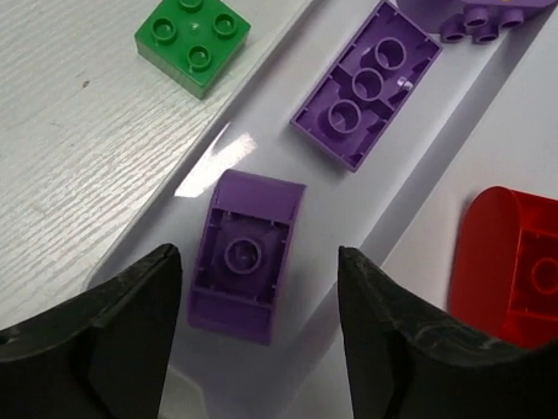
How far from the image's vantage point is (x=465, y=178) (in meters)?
0.217

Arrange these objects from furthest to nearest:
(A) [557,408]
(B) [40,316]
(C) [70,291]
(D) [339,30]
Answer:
(D) [339,30]
(C) [70,291]
(B) [40,316]
(A) [557,408]

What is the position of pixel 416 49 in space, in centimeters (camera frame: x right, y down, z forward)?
(5.6, -6.4, 19.4)

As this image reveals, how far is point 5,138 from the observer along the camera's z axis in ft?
0.601

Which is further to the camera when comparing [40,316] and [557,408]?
[40,316]

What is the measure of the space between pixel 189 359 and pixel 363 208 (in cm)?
9.5

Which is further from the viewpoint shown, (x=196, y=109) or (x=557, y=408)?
(x=196, y=109)

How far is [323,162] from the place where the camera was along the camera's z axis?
205mm

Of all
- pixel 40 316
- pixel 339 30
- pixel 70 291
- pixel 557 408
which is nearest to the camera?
pixel 557 408

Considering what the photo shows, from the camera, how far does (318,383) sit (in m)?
0.202

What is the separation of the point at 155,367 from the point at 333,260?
0.107m

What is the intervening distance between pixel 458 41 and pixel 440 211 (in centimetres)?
7.8

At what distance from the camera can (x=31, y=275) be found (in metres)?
0.184

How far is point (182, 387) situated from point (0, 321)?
0.243 feet

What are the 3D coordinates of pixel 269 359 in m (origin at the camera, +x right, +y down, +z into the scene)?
(-0.004, 0.061, 0.198)

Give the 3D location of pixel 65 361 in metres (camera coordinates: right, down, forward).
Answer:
(-0.030, 0.021, 0.068)

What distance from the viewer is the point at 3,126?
7.20 inches

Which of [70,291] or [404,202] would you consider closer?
[70,291]

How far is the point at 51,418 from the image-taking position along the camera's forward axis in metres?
0.063

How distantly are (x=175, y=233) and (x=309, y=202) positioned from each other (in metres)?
0.056

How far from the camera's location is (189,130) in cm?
19.7

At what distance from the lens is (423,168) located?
0.698ft

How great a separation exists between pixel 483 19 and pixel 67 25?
0.541 feet
